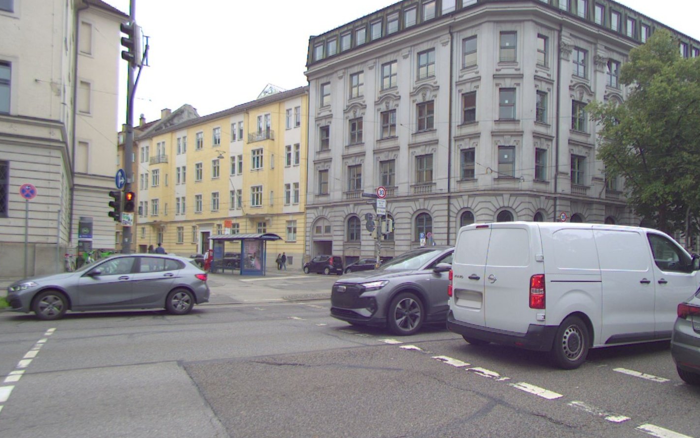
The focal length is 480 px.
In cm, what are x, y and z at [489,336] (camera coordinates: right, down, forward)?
(166, 134, 565)

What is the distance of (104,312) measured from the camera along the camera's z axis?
11312 mm

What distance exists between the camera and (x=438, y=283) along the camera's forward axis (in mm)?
6398

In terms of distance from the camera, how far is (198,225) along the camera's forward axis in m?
61.0

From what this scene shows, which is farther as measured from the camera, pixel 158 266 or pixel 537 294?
pixel 158 266

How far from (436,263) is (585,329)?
208 cm

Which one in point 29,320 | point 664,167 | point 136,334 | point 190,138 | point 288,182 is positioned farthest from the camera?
point 190,138

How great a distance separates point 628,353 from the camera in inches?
272

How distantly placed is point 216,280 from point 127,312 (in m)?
2.18

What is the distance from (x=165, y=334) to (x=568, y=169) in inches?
1569

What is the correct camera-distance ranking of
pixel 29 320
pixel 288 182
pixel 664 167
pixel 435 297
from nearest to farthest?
pixel 435 297 < pixel 29 320 < pixel 664 167 < pixel 288 182

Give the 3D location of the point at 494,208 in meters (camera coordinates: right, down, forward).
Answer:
(10.78, -0.76, 35.93)

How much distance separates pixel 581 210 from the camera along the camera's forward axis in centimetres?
3861

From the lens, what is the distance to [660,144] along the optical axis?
27224 mm

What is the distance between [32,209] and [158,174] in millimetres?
47048

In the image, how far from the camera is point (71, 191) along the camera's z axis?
3473 cm

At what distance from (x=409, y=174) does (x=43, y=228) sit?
26855mm

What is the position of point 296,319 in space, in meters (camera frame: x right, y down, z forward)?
(-1.14, 2.09, 10.36)

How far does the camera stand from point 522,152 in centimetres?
3584

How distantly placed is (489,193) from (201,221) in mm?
37865

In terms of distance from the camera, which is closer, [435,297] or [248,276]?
[435,297]

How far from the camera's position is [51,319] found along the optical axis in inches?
408

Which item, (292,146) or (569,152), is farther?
(292,146)
